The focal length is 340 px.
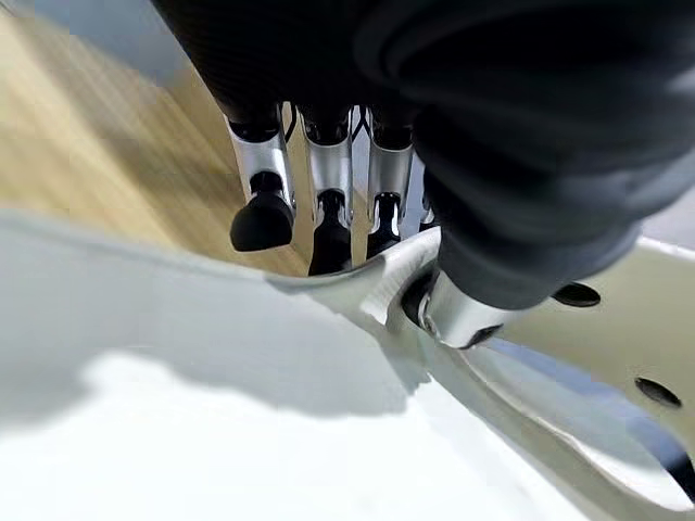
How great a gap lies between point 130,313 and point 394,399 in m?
0.082

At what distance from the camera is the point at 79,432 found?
0.070 m

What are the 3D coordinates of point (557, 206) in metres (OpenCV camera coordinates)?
(0.033, -0.012, 0.055)

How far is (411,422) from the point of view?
4.14 inches

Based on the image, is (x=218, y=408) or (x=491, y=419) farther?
(x=491, y=419)

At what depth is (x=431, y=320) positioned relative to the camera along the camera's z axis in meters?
0.104

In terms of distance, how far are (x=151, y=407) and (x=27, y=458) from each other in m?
0.022

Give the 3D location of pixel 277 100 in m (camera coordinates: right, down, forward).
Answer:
(-0.020, -0.047, 0.090)

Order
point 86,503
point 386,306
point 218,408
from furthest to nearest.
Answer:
point 386,306 > point 218,408 > point 86,503

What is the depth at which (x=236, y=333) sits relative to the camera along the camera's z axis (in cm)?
10.2

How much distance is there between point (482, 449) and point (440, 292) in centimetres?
5.8

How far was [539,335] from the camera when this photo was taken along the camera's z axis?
0.143m

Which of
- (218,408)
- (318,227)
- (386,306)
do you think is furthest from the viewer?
(318,227)

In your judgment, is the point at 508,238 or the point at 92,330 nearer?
the point at 508,238

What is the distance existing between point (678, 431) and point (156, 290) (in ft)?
0.672

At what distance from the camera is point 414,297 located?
11.8cm

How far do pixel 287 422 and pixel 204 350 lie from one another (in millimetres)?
31

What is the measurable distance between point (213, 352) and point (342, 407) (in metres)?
0.040

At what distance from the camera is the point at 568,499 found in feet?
0.382

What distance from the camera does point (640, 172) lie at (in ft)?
0.163

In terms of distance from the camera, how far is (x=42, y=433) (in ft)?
0.220

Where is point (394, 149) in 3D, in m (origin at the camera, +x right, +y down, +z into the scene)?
(0.017, -0.055, 0.142)

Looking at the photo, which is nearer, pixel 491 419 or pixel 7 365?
pixel 7 365
